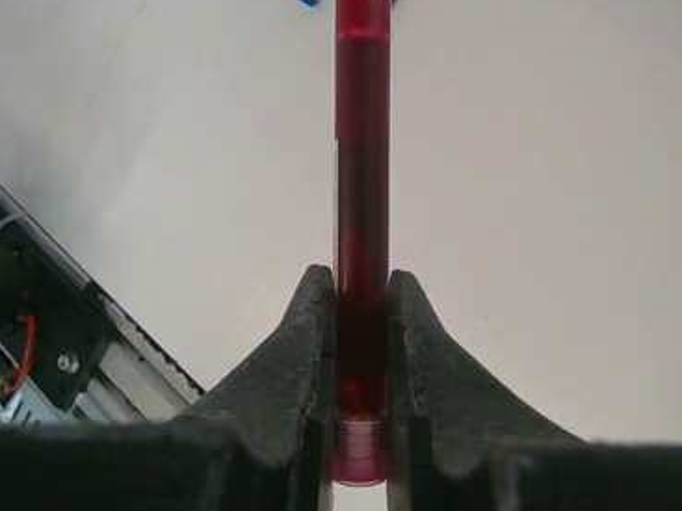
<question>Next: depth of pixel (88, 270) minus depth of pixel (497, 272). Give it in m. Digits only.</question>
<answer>0.141</answer>
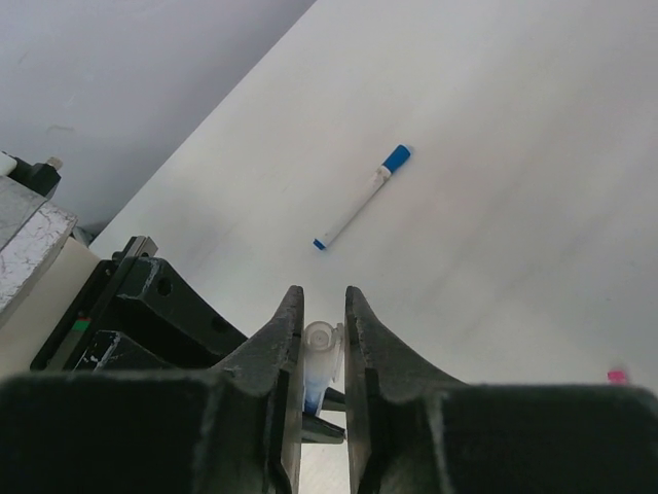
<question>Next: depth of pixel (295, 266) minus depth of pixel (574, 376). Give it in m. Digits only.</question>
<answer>0.151</answer>
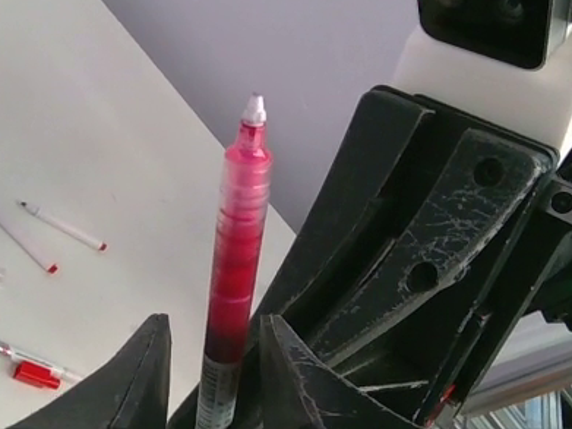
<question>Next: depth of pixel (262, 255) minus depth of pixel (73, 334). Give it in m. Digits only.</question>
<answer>0.265</answer>
